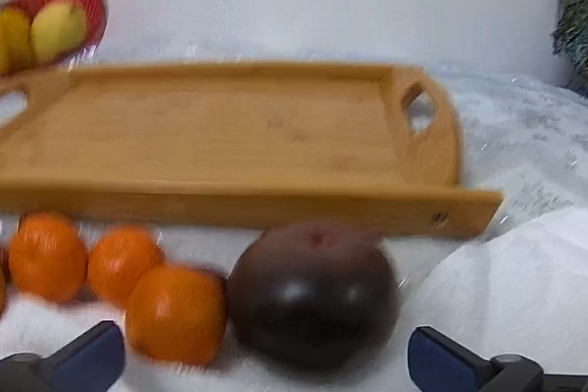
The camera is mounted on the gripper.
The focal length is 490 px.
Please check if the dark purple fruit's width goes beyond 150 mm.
no
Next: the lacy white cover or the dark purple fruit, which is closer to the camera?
the dark purple fruit
